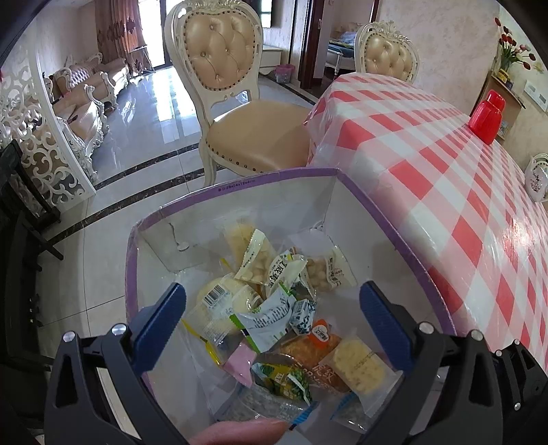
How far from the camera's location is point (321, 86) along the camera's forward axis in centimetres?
249.4

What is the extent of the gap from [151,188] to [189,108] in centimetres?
124.7

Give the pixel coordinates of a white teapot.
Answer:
[538,178]

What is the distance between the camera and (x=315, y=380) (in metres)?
0.167

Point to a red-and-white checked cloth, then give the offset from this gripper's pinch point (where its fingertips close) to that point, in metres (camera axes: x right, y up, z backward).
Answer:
(445,178), offset (0.269, 0.107, -0.111)

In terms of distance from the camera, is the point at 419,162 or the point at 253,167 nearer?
the point at 419,162

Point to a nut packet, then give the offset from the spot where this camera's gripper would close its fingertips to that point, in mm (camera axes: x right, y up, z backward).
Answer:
[325, 270], offset (70, -26, -140)

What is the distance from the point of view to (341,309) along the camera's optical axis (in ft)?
0.830

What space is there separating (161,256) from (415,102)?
30.60 inches

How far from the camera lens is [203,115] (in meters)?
0.747

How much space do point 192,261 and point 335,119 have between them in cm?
31.5

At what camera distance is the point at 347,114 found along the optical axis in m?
0.309

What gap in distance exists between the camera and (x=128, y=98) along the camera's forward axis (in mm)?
2275

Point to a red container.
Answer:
(486,116)

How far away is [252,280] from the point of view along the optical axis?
230 mm

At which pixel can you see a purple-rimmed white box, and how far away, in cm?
[240, 181], 22.4 cm

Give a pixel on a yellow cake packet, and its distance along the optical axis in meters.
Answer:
(358, 370), 0.148 meters

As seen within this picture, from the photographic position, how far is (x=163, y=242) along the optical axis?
221 mm

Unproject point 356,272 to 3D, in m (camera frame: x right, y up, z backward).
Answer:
(0.115, -0.066, -0.272)

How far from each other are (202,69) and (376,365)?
93.3 cm

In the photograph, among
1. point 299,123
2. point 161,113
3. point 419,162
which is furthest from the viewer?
point 161,113

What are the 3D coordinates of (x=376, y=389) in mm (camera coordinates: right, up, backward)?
(95, -151, -131)

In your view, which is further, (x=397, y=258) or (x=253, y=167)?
(x=253, y=167)
